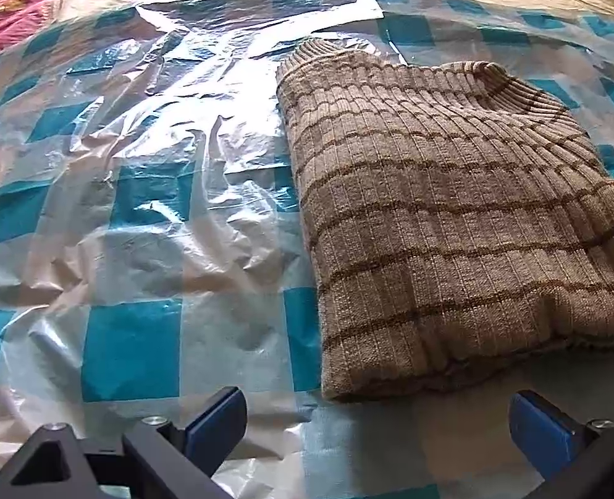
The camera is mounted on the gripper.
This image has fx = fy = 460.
Operator: From the camera's viewpoint, is the folded striped sweater at [459, 236] closer in than the checked plastic sheet at [125, 204]? (Y/N)
Robot: Y
Operator: Going by depth from the camera, is pixel [155, 74] the nearer one relative to pixel [288, 470]? (Y/N)
Robot: N
Operator: Tell me how far into the scene pixel [451, 73] sits, measured from the camera. In millimeters, please. Answer in a sentence.
Robot: The camera's distance to pixel [451, 73] comes out to 320 mm.
Operator: I need to know: is pixel [590, 466] nearer the camera than pixel [548, 376] is? (Y/N)
Robot: Y
Operator: Which is closer: pixel [276, 234], pixel [533, 192]? Answer in a sentence.
Robot: Of pixel [533, 192] and pixel [276, 234], the one nearer the lens is pixel [533, 192].
Operator: Any idea how far the checked plastic sheet at [125, 204] is from the folded striped sweater at [459, 236] in millimeters? Answer in a sentence.
Robot: The distance of the checked plastic sheet at [125, 204] from the folded striped sweater at [459, 236] is about 210 mm.
